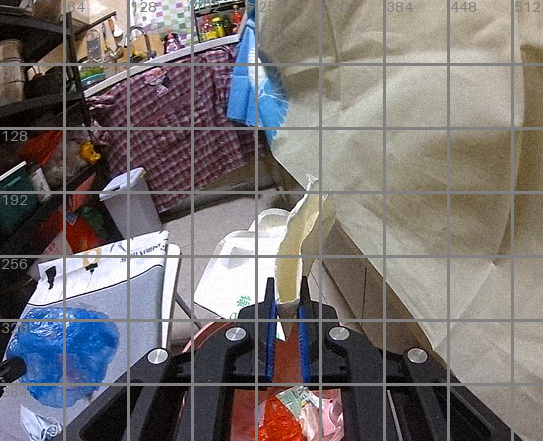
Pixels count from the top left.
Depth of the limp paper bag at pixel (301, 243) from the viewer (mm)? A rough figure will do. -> Approximately 114 millimetres.
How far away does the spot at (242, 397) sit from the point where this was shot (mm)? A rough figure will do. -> Approximately 411 millimetres.
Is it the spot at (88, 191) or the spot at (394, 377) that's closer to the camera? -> The spot at (394, 377).
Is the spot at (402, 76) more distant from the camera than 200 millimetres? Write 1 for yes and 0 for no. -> 0
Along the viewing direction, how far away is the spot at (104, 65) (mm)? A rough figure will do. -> Approximately 1226 millimetres.
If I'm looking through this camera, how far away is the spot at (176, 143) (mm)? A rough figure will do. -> Approximately 1128 millimetres.
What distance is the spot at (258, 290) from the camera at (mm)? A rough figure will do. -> Approximately 177 millimetres.
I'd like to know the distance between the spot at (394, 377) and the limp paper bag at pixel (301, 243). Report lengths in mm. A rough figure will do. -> Approximately 70 millimetres.
